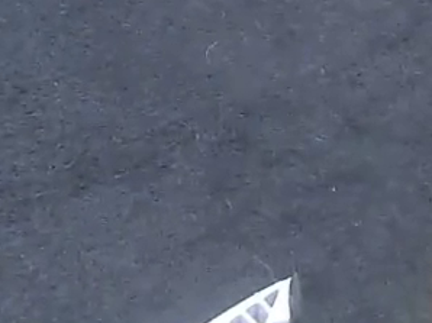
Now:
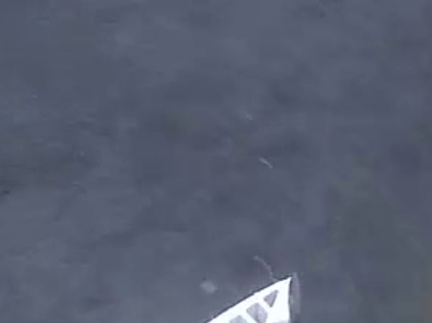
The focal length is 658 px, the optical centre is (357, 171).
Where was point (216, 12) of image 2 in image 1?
[294, 30]
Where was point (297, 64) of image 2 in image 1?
[367, 88]
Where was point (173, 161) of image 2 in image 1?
[242, 171]
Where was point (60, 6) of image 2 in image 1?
[147, 12]
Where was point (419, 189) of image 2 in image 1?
out of view
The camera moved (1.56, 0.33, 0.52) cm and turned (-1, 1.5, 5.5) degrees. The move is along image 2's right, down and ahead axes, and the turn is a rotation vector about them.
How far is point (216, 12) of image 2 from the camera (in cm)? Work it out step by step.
Same point in image 1: (294, 30)
Lens distortion: small
With the camera's turn undone = (294, 30) rotated by (1, -1.5, -5.5) degrees = (262, 25)
Parallax in x = 262 - 216 = 46 px
Pixels from centre = 262 - 357 = -95 px
Depth = (focal length * move right - pixels from centre * move ahead) / parallax = (658 * 1.56 - (-95) * 0.52) / 46 = (1026.48 - (-49.4)) / 46 = 1075.88 / 46 = 23.4 cm
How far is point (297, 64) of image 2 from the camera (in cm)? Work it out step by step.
Same point in image 1: (367, 88)
Lens distortion: small
With the camera's turn undone = (367, 88) rotated by (1, -1.5, -5.5) degrees = (341, 77)
Parallax in x = 341 - 297 = 44 px
Pixels from centre = 341 - 357 = -16 px
Depth = (focal length * move right - pixels from centre * move ahead) / parallax = (658 * 1.56 - (-16) * 0.52) / 44 = (1026.48 - (-8.32)) / 44 = 1034.8 / 44 = 23.5 cm
